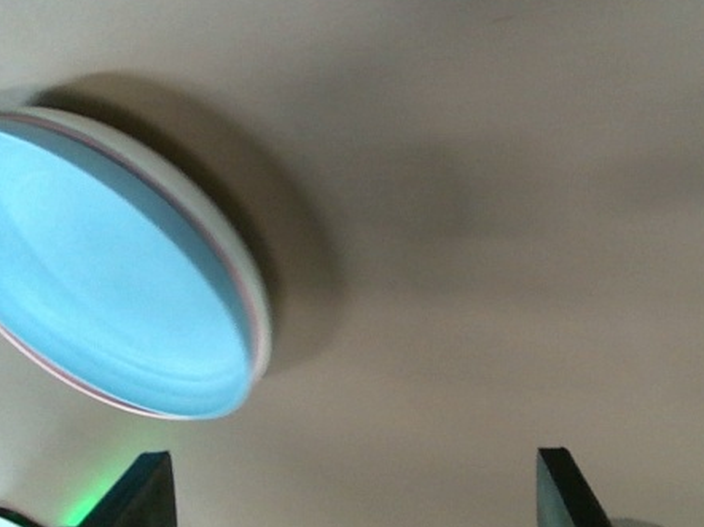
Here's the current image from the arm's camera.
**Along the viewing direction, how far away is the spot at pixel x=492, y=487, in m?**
Approx. 0.389 meters

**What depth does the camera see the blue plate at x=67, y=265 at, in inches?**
Approx. 14.9 inches

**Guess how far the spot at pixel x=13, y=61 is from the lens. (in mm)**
Approx. 309 millimeters

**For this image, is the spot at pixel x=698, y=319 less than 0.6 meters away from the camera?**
Yes

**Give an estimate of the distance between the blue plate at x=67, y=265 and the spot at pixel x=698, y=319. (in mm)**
Approx. 339 millimeters

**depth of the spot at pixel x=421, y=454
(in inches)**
Approx. 15.6 inches

